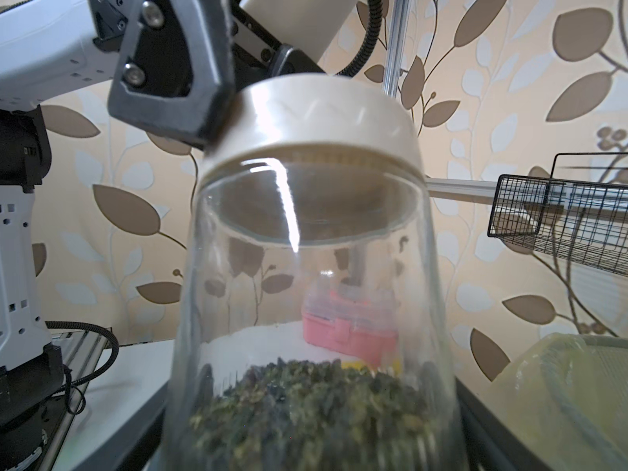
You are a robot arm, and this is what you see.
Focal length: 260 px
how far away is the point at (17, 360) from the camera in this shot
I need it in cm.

31.7 centimetres

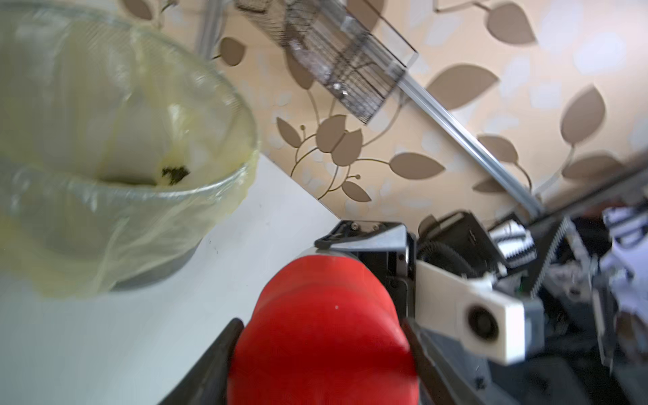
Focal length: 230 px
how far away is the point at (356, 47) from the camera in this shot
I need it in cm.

53.7 centimetres

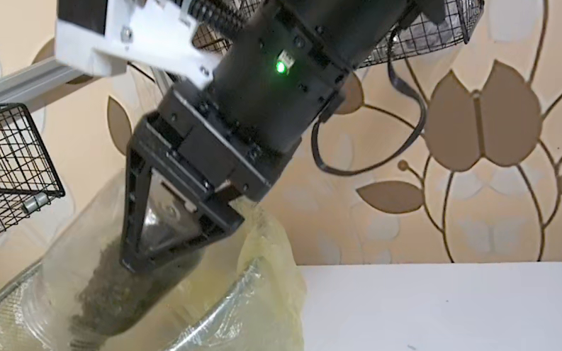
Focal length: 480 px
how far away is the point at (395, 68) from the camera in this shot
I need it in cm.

68.7 centimetres

